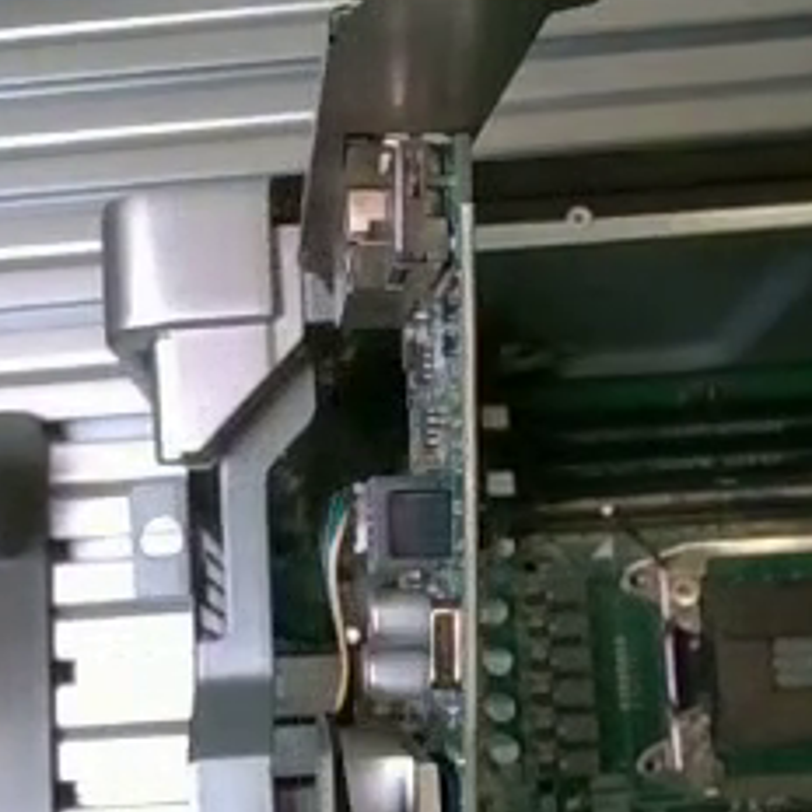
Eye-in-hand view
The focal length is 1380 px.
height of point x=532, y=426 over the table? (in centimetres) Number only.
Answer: 2.5
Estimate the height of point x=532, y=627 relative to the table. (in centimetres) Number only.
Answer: 2.2
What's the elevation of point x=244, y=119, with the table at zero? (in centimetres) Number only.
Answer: 0.0
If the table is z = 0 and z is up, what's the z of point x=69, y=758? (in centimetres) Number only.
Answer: 0.0
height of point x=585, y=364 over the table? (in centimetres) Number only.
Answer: 2.9
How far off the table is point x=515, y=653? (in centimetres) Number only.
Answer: 2.2
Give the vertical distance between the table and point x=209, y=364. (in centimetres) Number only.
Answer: 16.9
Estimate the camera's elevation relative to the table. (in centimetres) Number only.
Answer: 44.4
